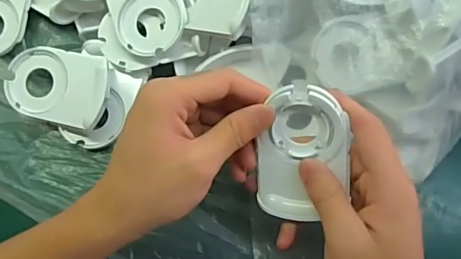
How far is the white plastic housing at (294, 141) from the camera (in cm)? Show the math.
Endpoints: (301, 80), (301, 221)
Real span ≈ 8.6 cm
Span in the image = 221 - 80 = 141 px
Focal length ≈ 470 px
Distance = focal length × real span / span in the image = 470 × 8.6 / 141 = 28.7 cm
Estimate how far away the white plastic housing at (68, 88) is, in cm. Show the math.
Endpoints: (3, 89), (109, 89)
Real span ≈ 8.2 cm
Span in the image = 109 - 3 = 106 px
Distance = focal length × real span / span in the image = 470 × 8.2 / 106 = 36.4 cm
